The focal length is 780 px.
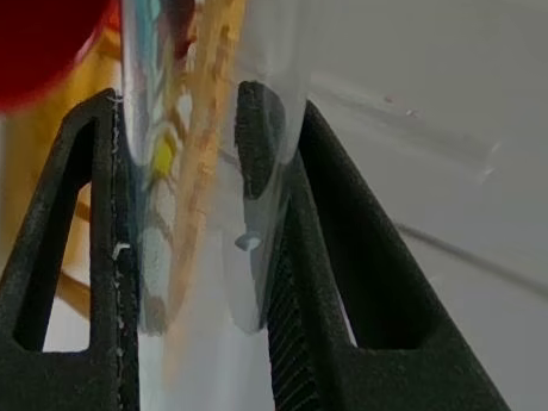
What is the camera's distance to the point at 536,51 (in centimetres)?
45.0

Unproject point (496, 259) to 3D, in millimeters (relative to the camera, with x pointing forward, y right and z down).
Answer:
(500, 129, 31)

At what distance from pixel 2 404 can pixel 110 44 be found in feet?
0.860

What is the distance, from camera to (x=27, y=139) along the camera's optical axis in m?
0.331

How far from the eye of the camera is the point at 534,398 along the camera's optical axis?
0.524 meters

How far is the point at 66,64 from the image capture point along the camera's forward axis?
194 mm

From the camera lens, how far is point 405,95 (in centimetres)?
48.5

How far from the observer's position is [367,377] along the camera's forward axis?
12.6 centimetres

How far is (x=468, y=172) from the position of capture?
0.488 m

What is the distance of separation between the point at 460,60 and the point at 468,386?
365 mm

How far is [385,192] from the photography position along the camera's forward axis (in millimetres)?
512

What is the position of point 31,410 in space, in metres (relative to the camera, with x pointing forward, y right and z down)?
(0.115, -0.036, 0.031)

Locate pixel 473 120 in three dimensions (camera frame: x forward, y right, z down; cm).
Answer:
(47.6, 11.2, -5.0)

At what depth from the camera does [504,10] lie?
1.472 ft

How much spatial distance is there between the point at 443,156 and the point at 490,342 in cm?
12.2
